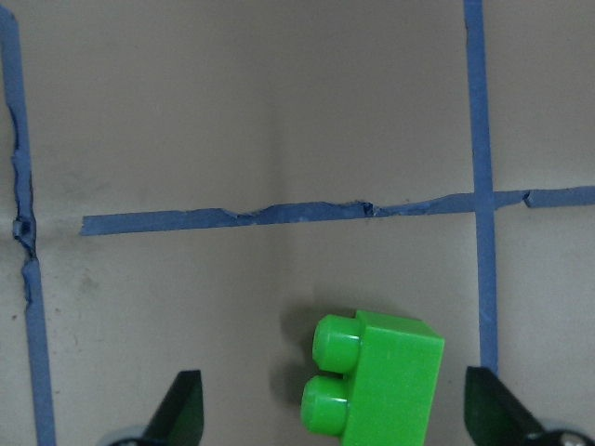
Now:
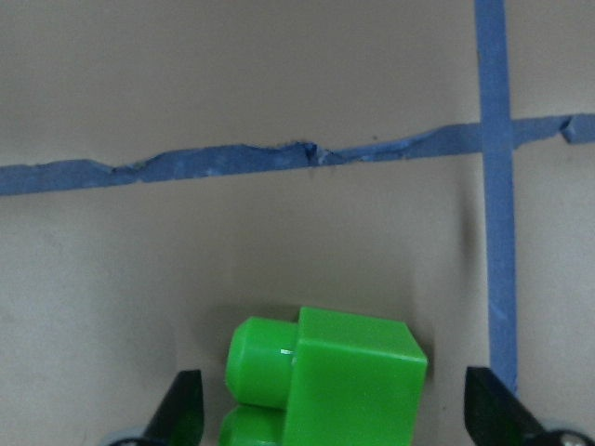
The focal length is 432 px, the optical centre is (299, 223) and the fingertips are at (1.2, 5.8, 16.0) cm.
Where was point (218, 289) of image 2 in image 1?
[302, 296]
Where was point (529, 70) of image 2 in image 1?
[504, 161]
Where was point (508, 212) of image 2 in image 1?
[491, 250]
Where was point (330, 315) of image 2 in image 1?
[377, 315]
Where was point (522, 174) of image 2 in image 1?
[500, 226]
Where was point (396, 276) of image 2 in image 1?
[419, 291]
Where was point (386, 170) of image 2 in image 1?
[415, 221]
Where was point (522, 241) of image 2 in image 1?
[500, 269]
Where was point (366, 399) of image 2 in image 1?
[405, 367]
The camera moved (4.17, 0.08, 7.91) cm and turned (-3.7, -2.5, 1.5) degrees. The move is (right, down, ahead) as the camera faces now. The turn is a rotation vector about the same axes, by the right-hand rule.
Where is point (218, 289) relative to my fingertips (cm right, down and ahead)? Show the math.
Match in image 1: (302, 296)
Lens distortion: small
Corrected for the turn = (302, 296) rotated by (3.7, 2.5, -1.5) degrees = (322, 267)
Disparity in x = 322 − 218 = 104 px
Pixels from centre = 322 − 299 = 23 px
Depth = (focal length × move right − pixels from centre × move ahead) / disparity = (432 × 4.17 − 23 × 7.91) / 104 = (1801.44 − 181.93) / 104 = 1619.51 / 104 = 15.6 cm
Right of the camera = (x − centre x) × depth / focal length = (218 − 299) × 15.6 / 432 = -2.9 cm
Down from the camera = (y − centre y) × depth / focal length = (289 − 223) × 15.6 / 432 = 2.4 cm
Offset = (right, down, depth) − fingertips = (-2.9, 2.4, 15.6) − (1.2, 5.8, 16.0) = (-4.1, -3.4, -0.4) cm
If I closed now, would that point be between the fingertips? no
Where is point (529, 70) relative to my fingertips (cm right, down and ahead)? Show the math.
Match in image 1: (504, 161)
Lens distortion: small
Corrected for the turn = (504, 161) rotated by (3.7, 2.5, -1.5) degrees = (528, 125)
Disparity in y = 125 − 70 = 55 px
Pixels from centre = 125 − 223 = -98 px
Depth = (focal length × move down − pixels from centre × move ahead) / disparity = (432 × 0.08 − (-98) × 7.91) / 55 = (34.56 − (-775.18)) / 55 = 809.74 / 55 = 14.7 cm
Right of the camera = (x − centre x) × depth / focal length = (529 − 299) × 14.7 / 432 = 7.8 cm
Down from the camera = (y − centre y) × depth / focal length = (70 − 223) × 14.7 / 432 = -5.2 cm
Offset = (right, down, depth) − fingertips = (7.8, -5.2, 14.7) − (1.2, 5.8, 16.0) = (6.6, -11.0, -1.3) cm
If I closed now, would that point be between the fingertips? no
